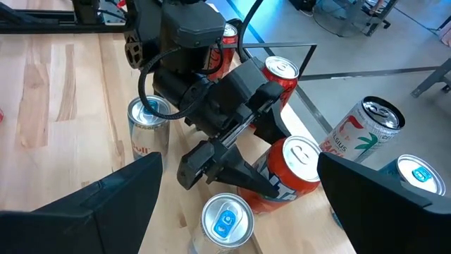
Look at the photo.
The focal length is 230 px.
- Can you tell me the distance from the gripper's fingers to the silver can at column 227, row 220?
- about 132 mm
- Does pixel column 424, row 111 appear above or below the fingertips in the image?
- above
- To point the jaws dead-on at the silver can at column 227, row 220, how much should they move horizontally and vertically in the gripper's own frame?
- left by 7 mm, down by 107 mm
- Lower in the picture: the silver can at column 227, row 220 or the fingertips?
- the silver can at column 227, row 220
